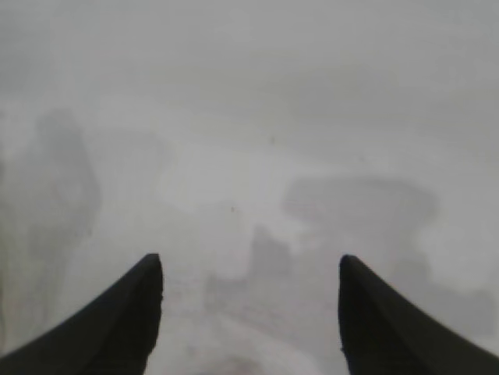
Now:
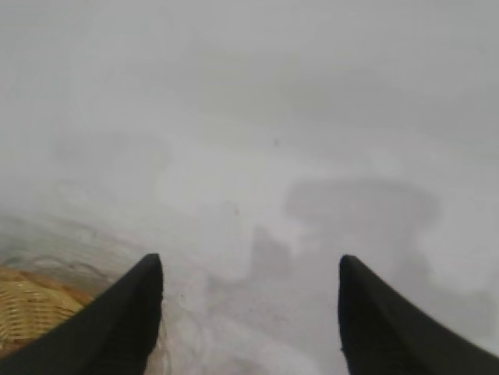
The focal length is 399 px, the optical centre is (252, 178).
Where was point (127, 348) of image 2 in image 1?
on the gripper
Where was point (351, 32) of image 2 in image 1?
[350, 30]
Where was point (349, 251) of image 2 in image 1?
[349, 250]
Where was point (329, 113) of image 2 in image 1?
[328, 112]
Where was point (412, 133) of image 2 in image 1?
[411, 132]
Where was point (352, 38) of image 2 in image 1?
[351, 37]
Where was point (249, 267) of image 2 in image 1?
[249, 266]
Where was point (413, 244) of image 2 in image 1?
[412, 243]
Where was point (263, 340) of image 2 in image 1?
[263, 338]
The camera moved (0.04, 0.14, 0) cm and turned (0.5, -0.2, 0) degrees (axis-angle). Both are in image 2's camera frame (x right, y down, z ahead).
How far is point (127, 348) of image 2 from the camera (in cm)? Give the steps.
Match in image 1: it moves with the camera, so can't triangulate
Depth by eye ≈ 9.1 cm
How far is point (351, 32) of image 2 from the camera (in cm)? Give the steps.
Match in image 1: (350, 30)
Lens distortion: small
Corrected for the turn = (350, 30) rotated by (-0.5, 0.2, 0) degrees = (351, 34)
Disparity in y = 34 − 32 = 2 px, too small to triangulate
Depth by eye ≈ 24.7 cm
